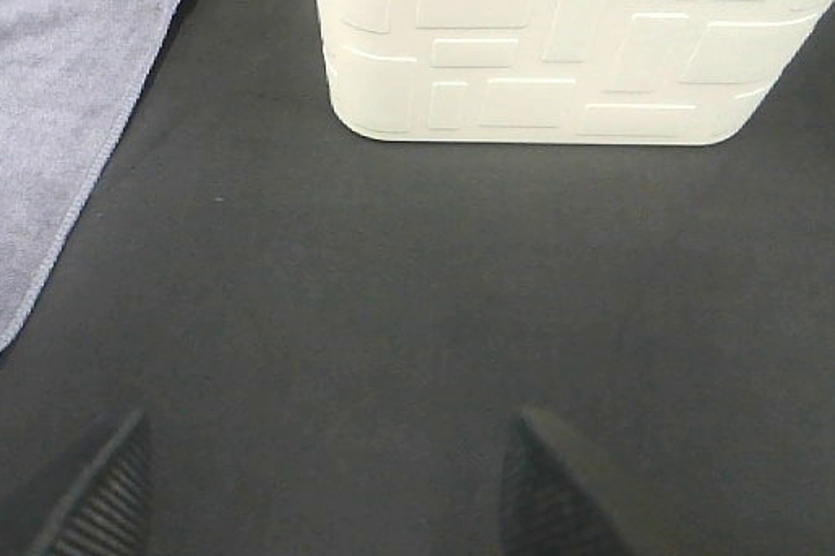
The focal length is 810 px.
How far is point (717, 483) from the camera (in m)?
0.333
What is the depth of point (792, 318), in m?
0.375
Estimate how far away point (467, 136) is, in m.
0.428
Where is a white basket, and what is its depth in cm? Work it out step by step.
Position in the image: (485, 17)
Endpoints: (321, 19), (817, 19)
Apparent size = 817 - 321 = 496 px
Real size ~ 21.4 cm
Depth = focal length * real size / apparent size = 810 * 21.4 / 496 = 34.9 cm
